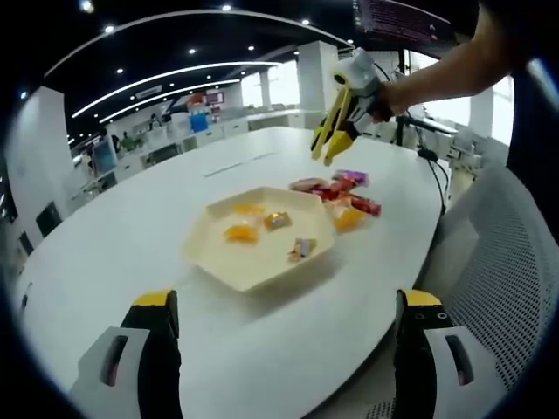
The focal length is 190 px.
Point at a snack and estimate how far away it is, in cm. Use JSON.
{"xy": [276, 220], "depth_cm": 28.3}
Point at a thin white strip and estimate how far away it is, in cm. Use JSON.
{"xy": [228, 82], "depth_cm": 458.4}
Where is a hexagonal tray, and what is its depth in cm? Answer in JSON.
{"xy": [243, 265], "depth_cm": 22.5}
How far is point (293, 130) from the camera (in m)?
1.090
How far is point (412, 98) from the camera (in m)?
0.229
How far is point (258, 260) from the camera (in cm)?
23.1
